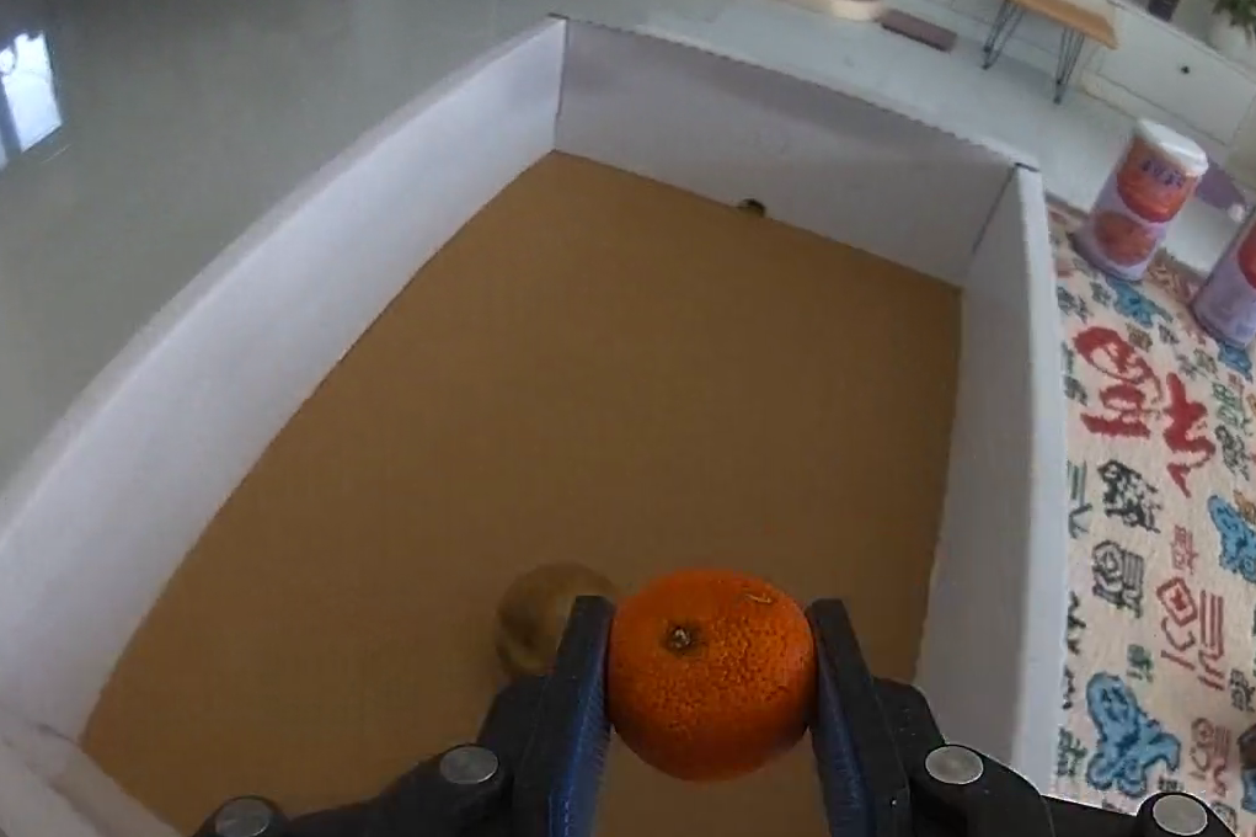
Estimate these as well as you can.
To grasp the small orange fruit near (710,680), the gripper must open about 2.9 centimeters.
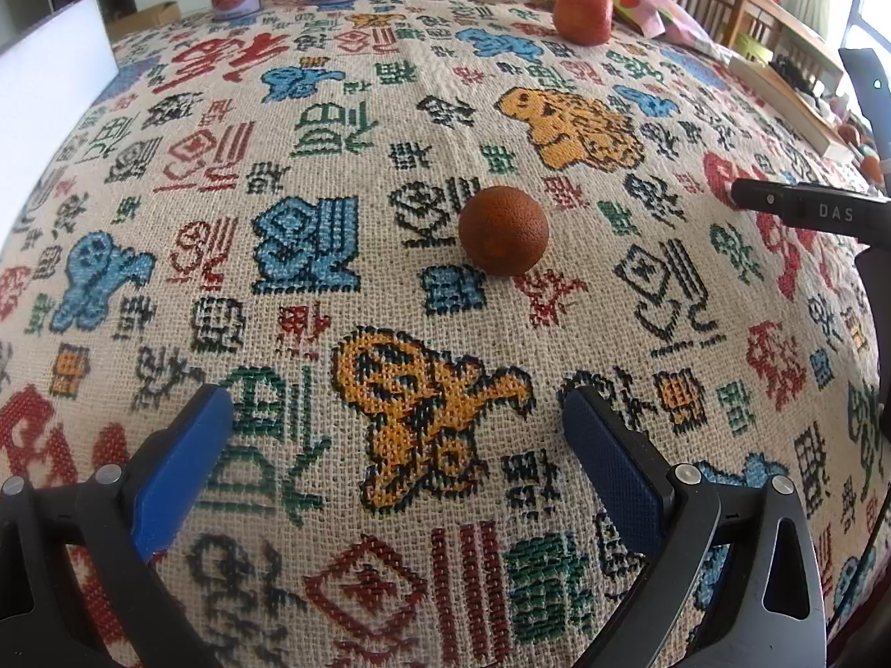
To grasp the small round orange near (502,227), the gripper must open about 3.1 centimeters.
